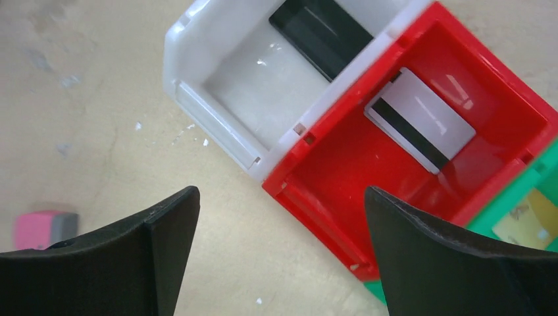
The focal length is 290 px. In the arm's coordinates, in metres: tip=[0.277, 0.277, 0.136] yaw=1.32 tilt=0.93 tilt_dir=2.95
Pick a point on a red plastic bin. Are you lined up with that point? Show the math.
Red plastic bin: at (345, 158)
Going straight down, the gripper lands at: (290, 184)
Offset right in the picture ≈ 0.050 m
Offset up in the picture ≈ 0.023 m
Picture right, in the arm's axes = (cos(yaw), sin(yaw)) = (cos(1.32), sin(1.32)) = (0.248, 0.969)
Picture up, in the arm's axes = (-sin(yaw), cos(yaw)) = (-0.969, 0.248)
Move = offset right * picture right + offset up * picture up = 0.050 * (0.248, 0.969) + 0.023 * (-0.969, 0.248) = (-0.010, 0.054) m
New position = tip + move = (0.277, 0.277) + (-0.010, 0.054) = (0.267, 0.331) m
Distance to move = sqrt((-0.010)^2 + 0.054^2) = 0.055 m
Lined up (within 0.02 m)? 0.055 >= 0.02, so no
